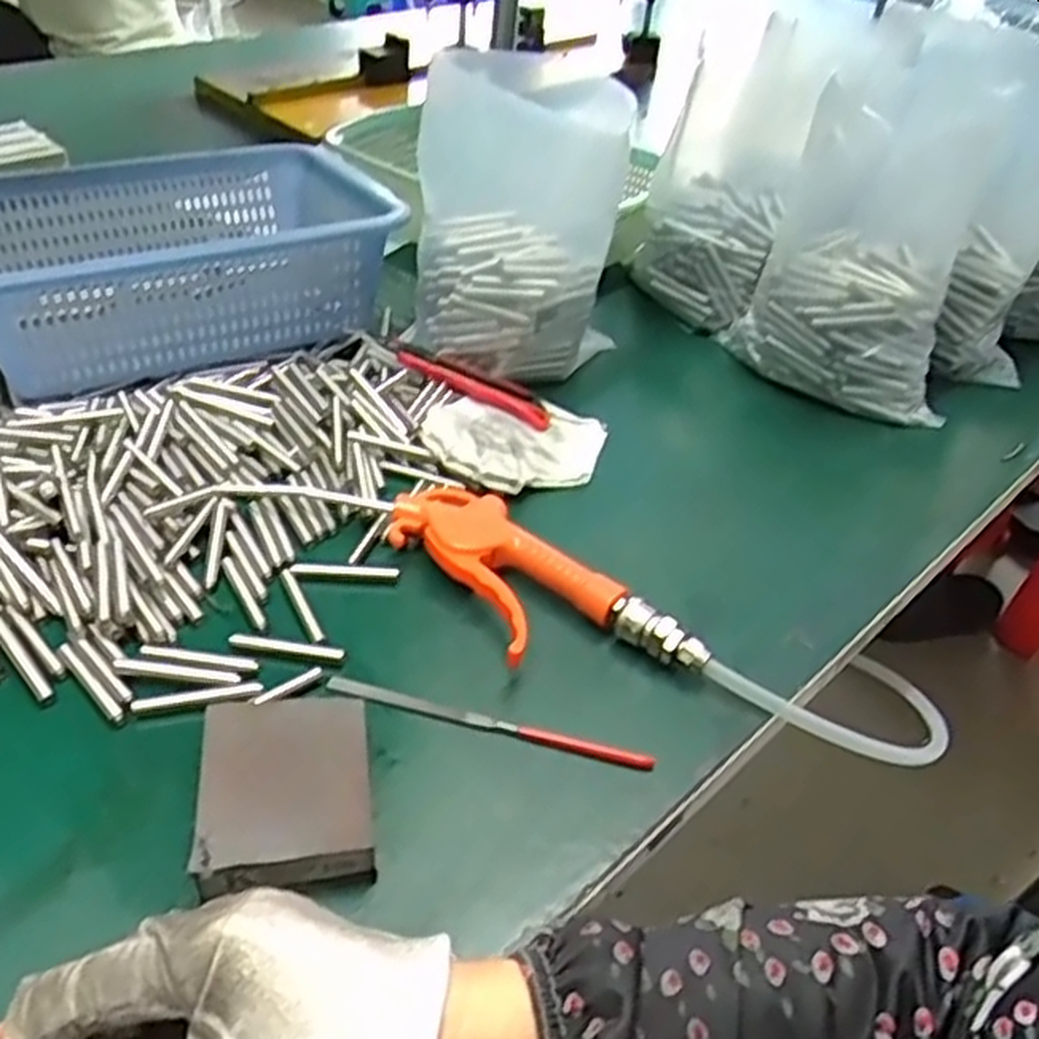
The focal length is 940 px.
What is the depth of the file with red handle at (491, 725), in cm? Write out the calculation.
Opposite edges: (326, 682), (654, 766)
Physical size ≈ 16.1 cm
Size in pixels = √((654 − 326)² + (766 − 682)²) = 339 px
Depth = focal length × physical size / size in pixels = 940 × 16.1 / 339 = 44.6 cm
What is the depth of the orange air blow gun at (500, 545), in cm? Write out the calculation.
Opposite edges: (438, 486), (702, 670)
Physical size ≈ 17.0 cm
Size in pixels = √((702 − 438)² + (670 − 486)²) = 322 px
Depth = focal length × physical size / size in pixels = 940 × 17.0 / 322 = 49.6 cm
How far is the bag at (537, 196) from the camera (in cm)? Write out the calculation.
Opposite edges: (541, 53), (492, 376)
Physical size ≈ 22.3 cm
Size in pixels = √((541 − 492)² + (376 − 53)²) = 327 px
Depth = focal length × physical size / size in pixels = 940 × 22.3 / 327 = 64.1 cm
